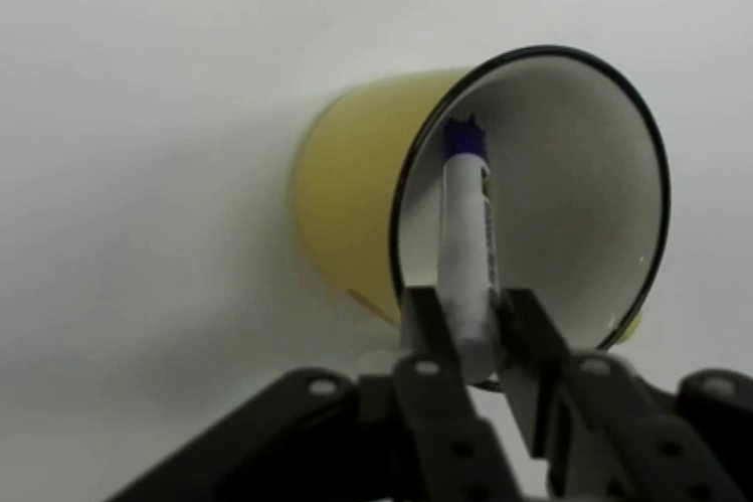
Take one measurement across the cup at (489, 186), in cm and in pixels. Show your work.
Physical span ≈ 12.0 cm
Edge pixels: (297, 160), (668, 211)
Apparent span = √((668 − 297)² + (211 − 160)²) = 374 px
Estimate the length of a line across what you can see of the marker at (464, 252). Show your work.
Physical span ≈ 1.4 cm
Edge pixels: (436, 254), (493, 250)
Apparent span = √((493 − 436)² + (254 − 250)²) = 57 px
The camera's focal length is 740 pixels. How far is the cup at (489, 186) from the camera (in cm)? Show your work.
Distance from the camera = focal length × physical span ÷ apparent span = 740 × 12.0 ÷ 374 = 23.7 cm
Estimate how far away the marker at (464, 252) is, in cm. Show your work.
Distance from the camera = focal length × physical span ÷ apparent span = 740 × 1.4 ÷ 57 = 18.2 cm
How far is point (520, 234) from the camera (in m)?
0.273
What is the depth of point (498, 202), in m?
0.283
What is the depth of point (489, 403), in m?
0.318
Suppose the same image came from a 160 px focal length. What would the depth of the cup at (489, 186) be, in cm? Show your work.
Distance from the camera = focal length × physical span ÷ apparent span = 160 × 12.0 ÷ 374 = 5.1 cm
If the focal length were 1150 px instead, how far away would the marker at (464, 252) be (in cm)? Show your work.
Distance from the camera = focal length × physical span ÷ apparent span = 1150 × 1.4 ÷ 57 = 28.2 cm
